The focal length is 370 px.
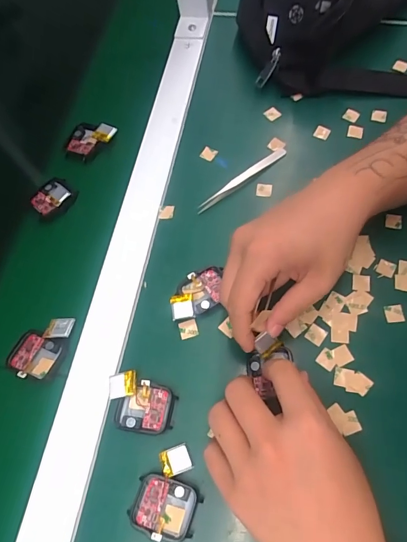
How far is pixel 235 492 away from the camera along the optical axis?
0.221 metres

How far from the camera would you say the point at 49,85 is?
4.805ft

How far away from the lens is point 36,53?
1358 millimetres

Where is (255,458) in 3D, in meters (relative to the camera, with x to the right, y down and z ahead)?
(0.031, 0.111, 0.213)

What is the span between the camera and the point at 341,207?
0.856 feet

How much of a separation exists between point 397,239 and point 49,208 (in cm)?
34.9

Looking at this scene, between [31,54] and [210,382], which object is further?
[31,54]

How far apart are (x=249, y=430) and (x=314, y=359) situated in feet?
0.347

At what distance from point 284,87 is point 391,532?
439mm

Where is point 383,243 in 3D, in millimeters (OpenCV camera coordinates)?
(174, -26, 342)

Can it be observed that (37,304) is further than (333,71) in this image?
Yes

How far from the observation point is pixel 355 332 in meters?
0.307

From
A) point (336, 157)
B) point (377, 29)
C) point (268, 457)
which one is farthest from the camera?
point (377, 29)

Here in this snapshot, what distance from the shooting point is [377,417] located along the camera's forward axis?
0.278 metres

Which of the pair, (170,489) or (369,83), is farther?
(369,83)

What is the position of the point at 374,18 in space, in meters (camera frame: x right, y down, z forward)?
(0.207, -0.302, 0.442)

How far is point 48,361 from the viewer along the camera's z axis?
33.4 cm

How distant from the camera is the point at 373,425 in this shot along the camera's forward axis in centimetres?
27.6

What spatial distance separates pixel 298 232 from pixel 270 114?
229mm

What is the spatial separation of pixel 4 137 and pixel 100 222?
30.7cm

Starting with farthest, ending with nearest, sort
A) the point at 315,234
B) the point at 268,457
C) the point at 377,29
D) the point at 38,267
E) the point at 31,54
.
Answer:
the point at 31,54, the point at 38,267, the point at 377,29, the point at 315,234, the point at 268,457

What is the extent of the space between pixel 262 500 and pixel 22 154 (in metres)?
0.893

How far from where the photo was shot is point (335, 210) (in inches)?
10.25
